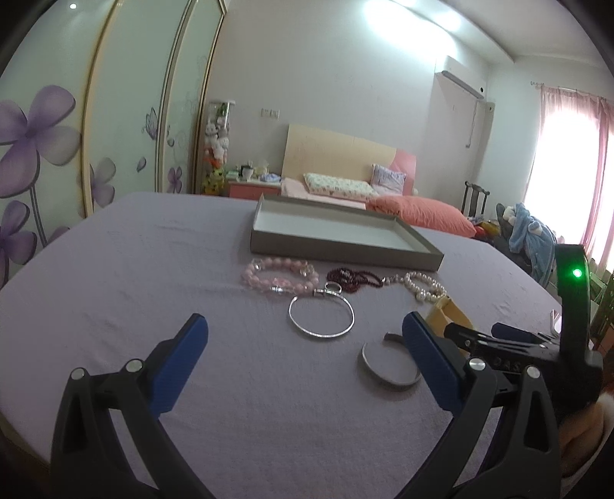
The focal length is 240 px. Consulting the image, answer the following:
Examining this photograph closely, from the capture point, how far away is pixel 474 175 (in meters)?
2.631

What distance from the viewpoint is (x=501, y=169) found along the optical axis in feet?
6.932

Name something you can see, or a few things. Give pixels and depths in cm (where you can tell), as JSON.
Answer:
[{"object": "pearl necklace", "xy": [424, 287]}, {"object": "bed", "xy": [384, 191]}, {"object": "pink bead bracelet", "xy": [280, 278]}, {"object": "dark red bead string", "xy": [355, 278]}, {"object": "grey tray", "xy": [338, 251], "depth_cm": 34.5}, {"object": "silver cuff", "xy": [387, 365], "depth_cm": 19.0}]

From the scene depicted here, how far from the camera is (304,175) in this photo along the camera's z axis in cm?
222.9

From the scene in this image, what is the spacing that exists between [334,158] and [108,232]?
2.257 metres

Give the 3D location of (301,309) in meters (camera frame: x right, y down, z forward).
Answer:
(-0.006, 0.062, 0.243)

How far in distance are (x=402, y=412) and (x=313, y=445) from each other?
3.06 inches

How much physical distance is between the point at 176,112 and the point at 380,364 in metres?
1.897

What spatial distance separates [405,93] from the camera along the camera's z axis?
2073 millimetres

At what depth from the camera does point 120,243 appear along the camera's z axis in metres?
0.276

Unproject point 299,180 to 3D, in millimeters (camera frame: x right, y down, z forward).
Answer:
(-72, -700, 2305)

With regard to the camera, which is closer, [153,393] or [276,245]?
[153,393]

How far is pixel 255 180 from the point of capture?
2.035m

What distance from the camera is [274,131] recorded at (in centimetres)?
212.2

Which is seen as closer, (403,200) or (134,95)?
(134,95)

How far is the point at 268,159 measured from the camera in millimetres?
2241

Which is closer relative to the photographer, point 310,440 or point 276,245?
point 310,440

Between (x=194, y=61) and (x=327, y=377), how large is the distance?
7.192 ft
